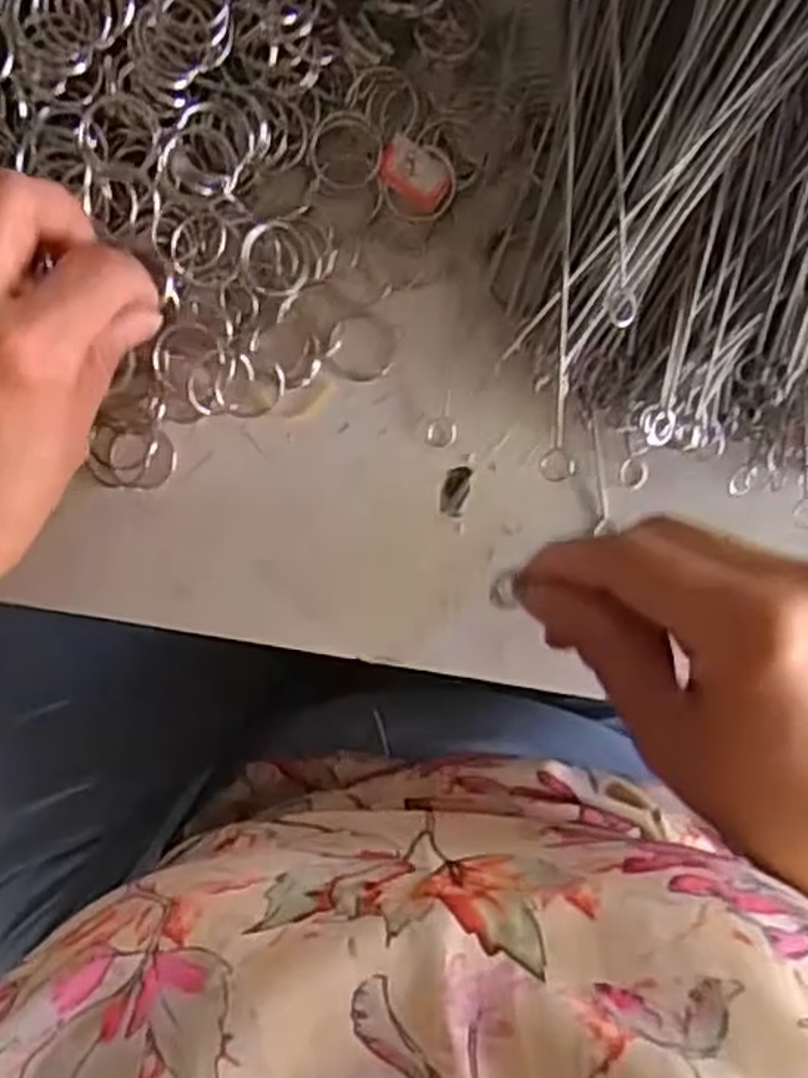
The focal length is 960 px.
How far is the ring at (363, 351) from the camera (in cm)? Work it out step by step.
Edges: (324, 347), (396, 347)
Physical size ≈ 2.5 cm
Size in the image = 396 − 324 = 72 px
Distance = focal length × physical size / size in the image = 960 × 2.5 / 72 = 33.3 cm
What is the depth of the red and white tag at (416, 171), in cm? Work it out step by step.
Edges: (377, 162), (452, 194)
Physical size ≈ 2.7 cm
Size in the image = √((452 − 377)² + (194 − 162)²) = 82 px
Distance = focal length × physical size / size in the image = 960 × 2.7 / 82 = 31.6 cm
